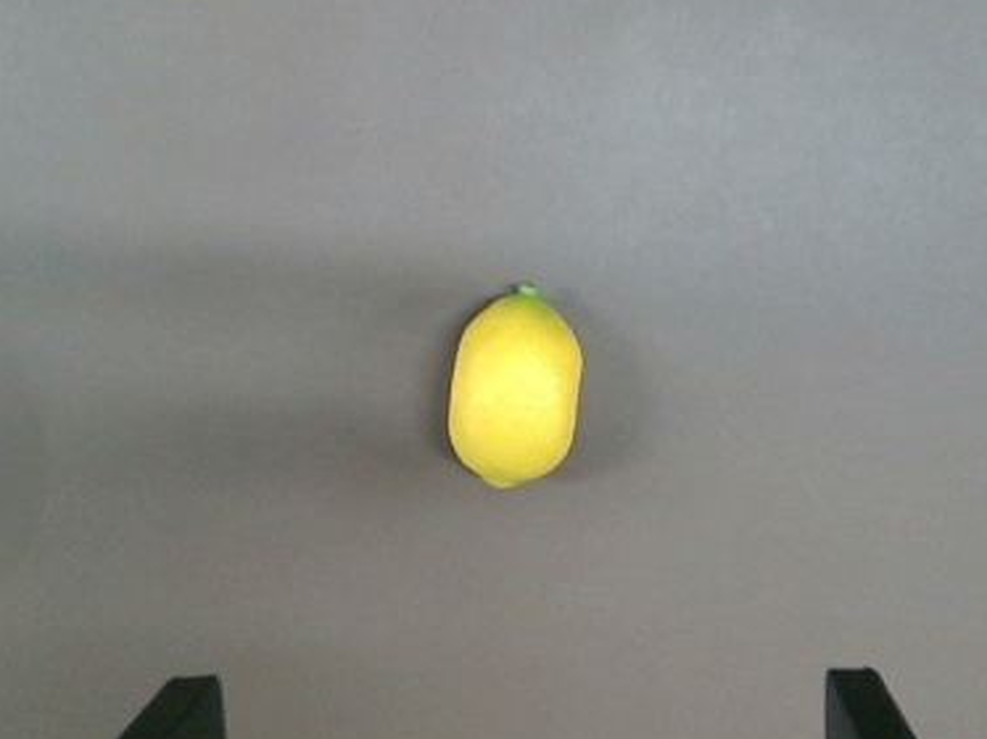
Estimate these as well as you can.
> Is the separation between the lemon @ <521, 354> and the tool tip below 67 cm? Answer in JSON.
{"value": true}
